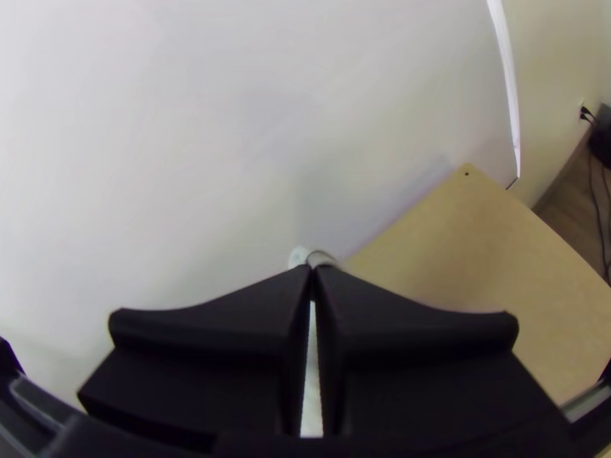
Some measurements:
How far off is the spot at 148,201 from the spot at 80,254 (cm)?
roughly 18.4 cm
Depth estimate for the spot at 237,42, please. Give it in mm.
roughly 290 mm
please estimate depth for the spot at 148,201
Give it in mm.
roughly 388 mm
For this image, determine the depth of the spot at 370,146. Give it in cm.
roughly 46.5 cm
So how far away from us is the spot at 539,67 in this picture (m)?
roughly 0.463 m
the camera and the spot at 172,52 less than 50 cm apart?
yes
